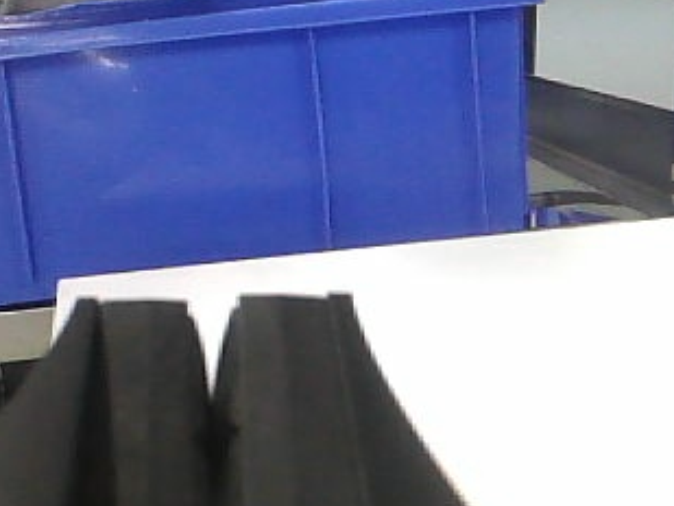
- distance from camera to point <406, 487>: 8.9 cm.
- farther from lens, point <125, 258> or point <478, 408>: Point <125, 258>.
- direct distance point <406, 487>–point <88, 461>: 2.6 cm.
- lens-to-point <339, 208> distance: 68.4 cm.
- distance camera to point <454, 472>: 43.7 cm.
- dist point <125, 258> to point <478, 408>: 27.4 cm.
